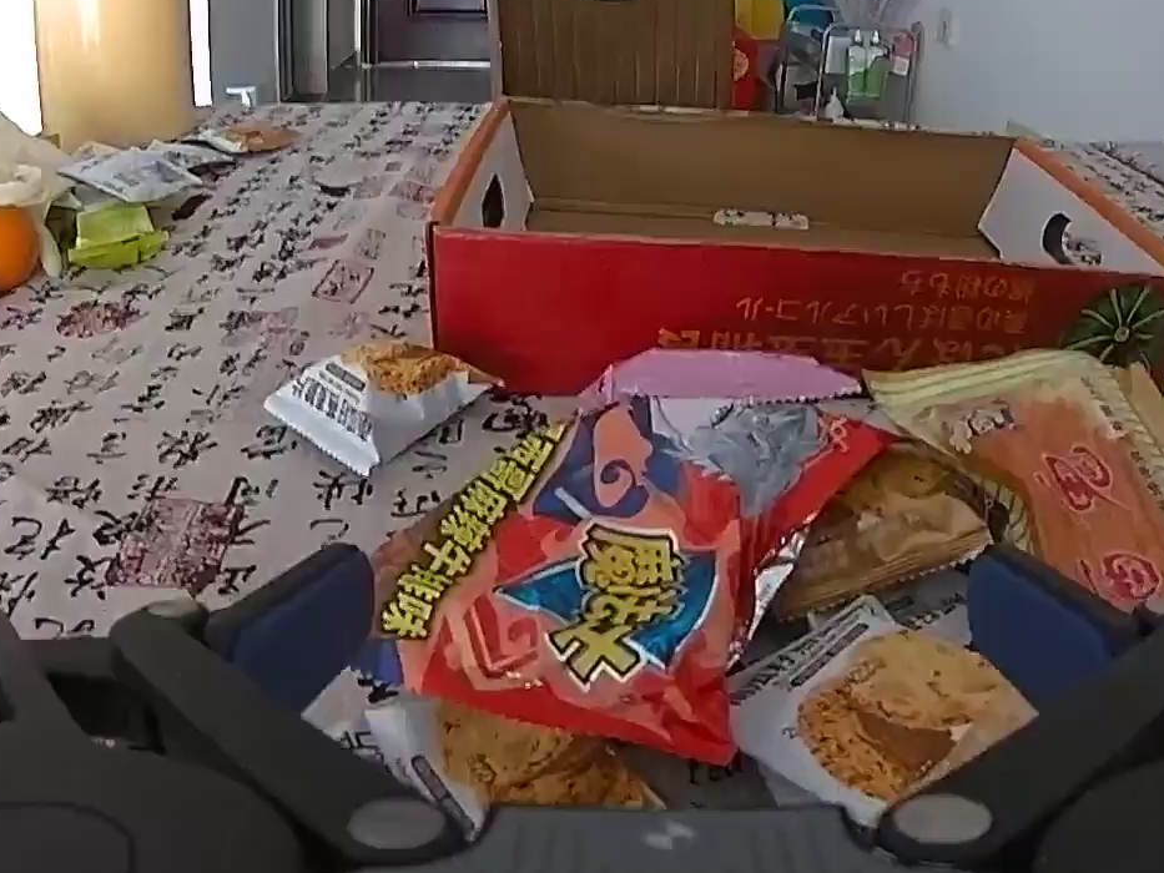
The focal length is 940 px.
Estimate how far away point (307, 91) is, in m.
3.78
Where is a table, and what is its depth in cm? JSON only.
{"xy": [55, 439], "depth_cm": 30.4}
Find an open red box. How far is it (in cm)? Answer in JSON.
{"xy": [806, 291], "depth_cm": 35.2}
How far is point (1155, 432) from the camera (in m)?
0.28
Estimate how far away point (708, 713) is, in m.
0.18
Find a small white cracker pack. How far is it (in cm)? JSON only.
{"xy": [382, 395], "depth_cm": 31.4}
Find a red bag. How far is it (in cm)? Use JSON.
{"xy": [605, 579], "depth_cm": 21.4}
